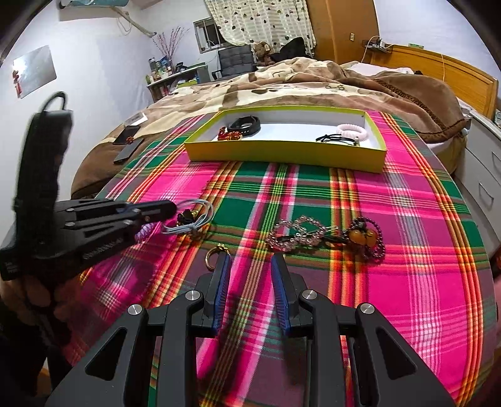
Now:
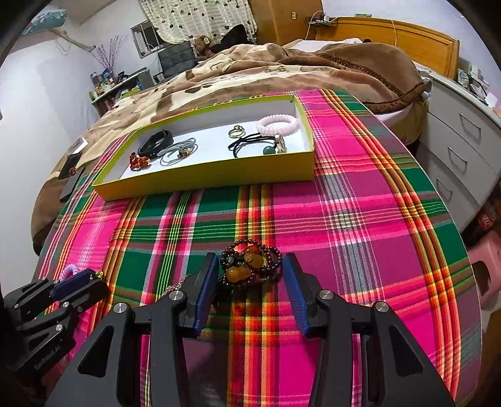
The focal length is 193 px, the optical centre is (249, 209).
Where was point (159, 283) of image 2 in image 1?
[264, 222]
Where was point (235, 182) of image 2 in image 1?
[326, 163]
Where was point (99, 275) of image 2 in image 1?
[192, 214]
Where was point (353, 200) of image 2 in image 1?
[408, 191]
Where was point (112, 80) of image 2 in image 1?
[170, 69]
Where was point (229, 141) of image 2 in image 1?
[318, 136]
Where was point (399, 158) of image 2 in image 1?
[438, 172]
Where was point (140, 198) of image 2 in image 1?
[235, 161]
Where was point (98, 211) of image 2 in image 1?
[182, 167]
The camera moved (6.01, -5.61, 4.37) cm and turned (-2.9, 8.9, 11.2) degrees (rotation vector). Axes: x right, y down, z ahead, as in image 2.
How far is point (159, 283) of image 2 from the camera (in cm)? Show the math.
Same point in image 1: (264, 222)
Lens distortion: too large to triangulate
Depth by eye ≈ 13.5 cm
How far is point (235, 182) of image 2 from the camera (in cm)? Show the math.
Same point in image 1: (326, 163)
Lens distortion: too large to triangulate
Depth by eye ≈ 18.0 cm
